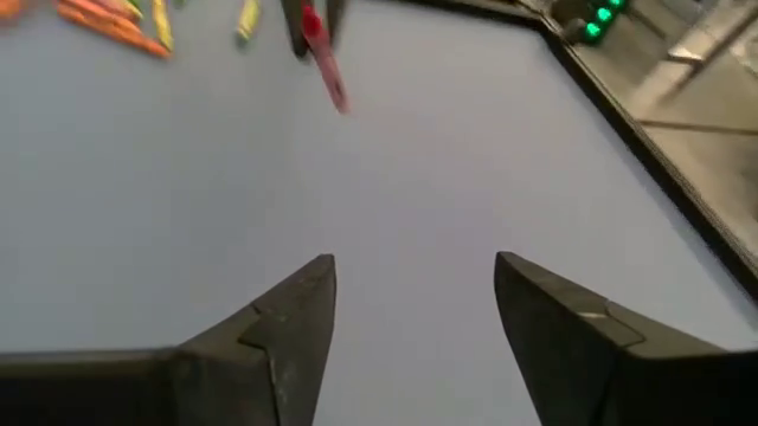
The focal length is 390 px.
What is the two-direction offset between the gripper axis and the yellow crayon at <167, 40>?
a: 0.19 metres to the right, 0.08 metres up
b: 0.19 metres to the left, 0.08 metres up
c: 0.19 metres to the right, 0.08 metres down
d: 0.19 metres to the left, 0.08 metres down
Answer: b: 0.19 metres to the left, 0.08 metres up
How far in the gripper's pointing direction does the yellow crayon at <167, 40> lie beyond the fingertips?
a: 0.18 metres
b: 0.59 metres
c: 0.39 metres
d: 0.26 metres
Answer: d: 0.26 metres
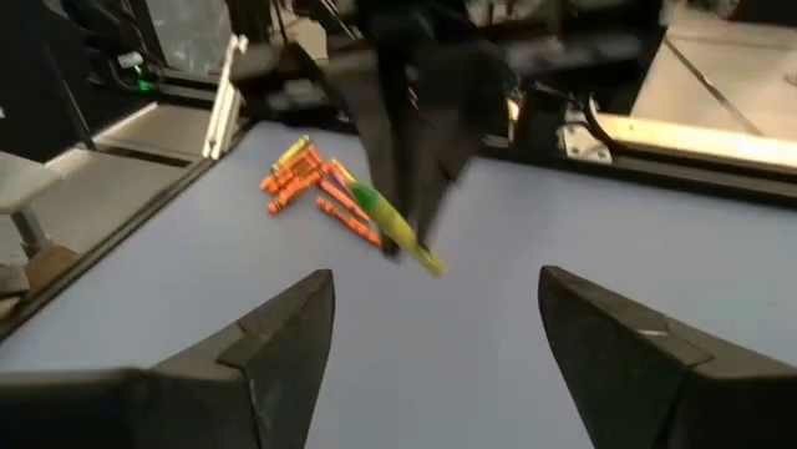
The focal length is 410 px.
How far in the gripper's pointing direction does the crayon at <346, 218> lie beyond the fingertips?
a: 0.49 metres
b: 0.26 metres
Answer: b: 0.26 metres
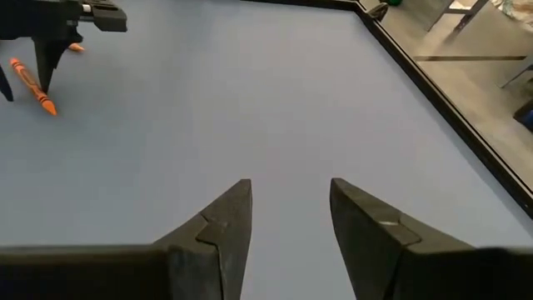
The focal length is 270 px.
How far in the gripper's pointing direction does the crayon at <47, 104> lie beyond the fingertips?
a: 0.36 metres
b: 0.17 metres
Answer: b: 0.17 metres
